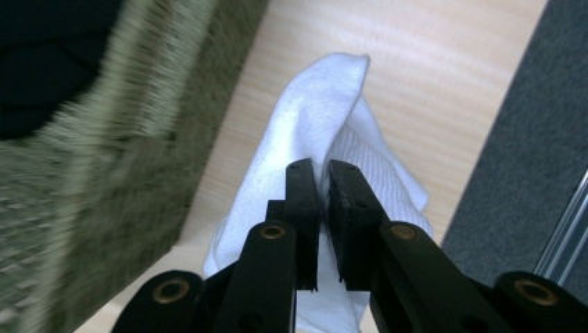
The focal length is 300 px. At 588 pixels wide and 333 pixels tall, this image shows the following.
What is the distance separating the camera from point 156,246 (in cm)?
18.5

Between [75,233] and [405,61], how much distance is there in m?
0.205

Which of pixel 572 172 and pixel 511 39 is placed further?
pixel 572 172

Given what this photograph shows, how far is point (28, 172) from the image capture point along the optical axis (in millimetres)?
222

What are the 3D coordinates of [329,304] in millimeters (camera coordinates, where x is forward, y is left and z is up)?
(98, -12, -45)

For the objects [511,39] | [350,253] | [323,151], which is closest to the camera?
[350,253]

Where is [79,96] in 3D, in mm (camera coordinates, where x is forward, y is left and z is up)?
(210, 150, 50)

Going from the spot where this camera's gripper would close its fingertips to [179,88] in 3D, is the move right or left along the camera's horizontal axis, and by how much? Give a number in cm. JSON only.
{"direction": "left", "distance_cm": 6.1}

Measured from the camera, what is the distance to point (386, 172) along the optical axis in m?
0.149

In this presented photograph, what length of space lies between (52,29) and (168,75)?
0.143 meters

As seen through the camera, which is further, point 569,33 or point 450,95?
point 569,33

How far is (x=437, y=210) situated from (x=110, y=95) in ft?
0.670

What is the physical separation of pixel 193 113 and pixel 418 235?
0.132m

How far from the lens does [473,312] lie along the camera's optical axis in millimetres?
48

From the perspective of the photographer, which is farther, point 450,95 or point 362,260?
point 450,95

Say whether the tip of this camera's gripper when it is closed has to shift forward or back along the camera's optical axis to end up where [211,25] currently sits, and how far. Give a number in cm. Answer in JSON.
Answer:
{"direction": "forward", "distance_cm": 3.0}

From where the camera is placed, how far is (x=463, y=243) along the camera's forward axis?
0.823m

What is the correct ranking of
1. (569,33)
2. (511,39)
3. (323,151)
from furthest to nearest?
(569,33) > (511,39) > (323,151)

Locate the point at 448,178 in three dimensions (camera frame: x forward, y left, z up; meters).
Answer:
(0.209, -0.108, -0.008)

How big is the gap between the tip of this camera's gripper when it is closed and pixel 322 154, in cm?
1.3

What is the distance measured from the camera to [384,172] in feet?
0.487

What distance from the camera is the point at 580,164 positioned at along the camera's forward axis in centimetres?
77.2

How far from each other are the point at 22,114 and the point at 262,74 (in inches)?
6.65

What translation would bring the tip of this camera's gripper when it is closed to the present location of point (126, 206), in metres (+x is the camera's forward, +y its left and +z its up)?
(0.021, 0.083, -0.009)

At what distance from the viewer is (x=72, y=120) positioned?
21.6cm

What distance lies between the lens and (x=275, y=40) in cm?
20.7

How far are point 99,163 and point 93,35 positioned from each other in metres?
0.146
